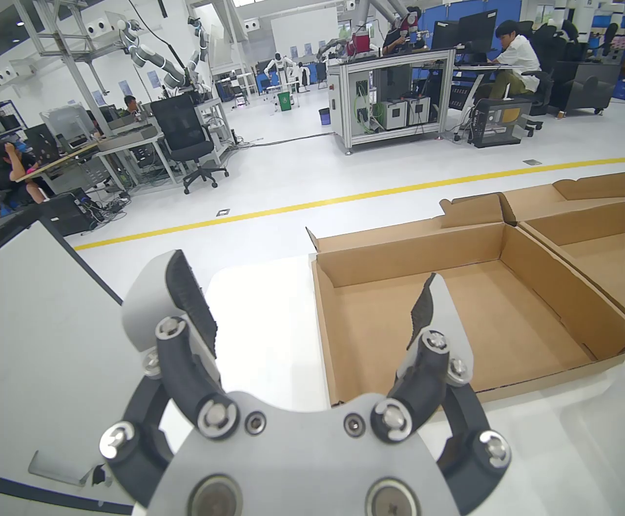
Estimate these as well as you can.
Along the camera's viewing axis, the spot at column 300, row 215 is 2.001 m out.
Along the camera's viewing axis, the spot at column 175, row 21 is 3.029 m out.
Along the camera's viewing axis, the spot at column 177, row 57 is 2.978 m out.
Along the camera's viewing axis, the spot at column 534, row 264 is 0.315 m out.
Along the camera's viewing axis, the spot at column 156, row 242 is 2.068 m out.
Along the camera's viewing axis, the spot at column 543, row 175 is 1.886 m out.
